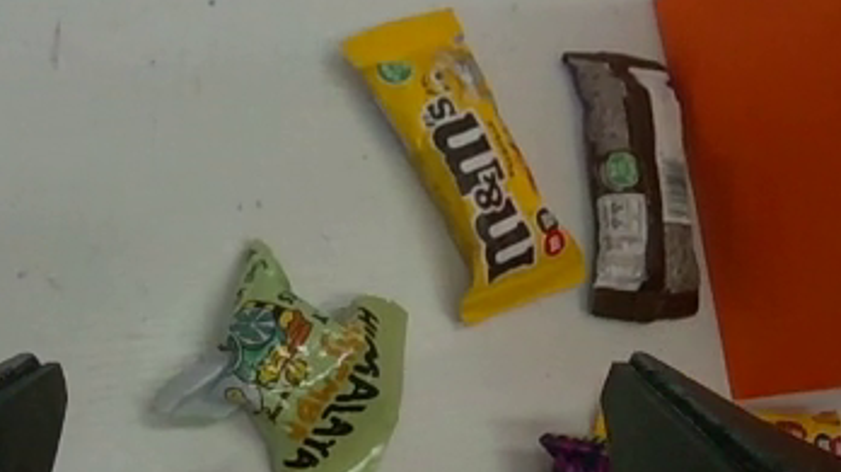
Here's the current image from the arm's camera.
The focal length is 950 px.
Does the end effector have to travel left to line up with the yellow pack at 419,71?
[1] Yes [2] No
2
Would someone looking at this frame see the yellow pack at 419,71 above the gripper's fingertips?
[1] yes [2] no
1
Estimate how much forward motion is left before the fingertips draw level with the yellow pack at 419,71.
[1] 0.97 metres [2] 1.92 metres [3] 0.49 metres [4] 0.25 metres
4
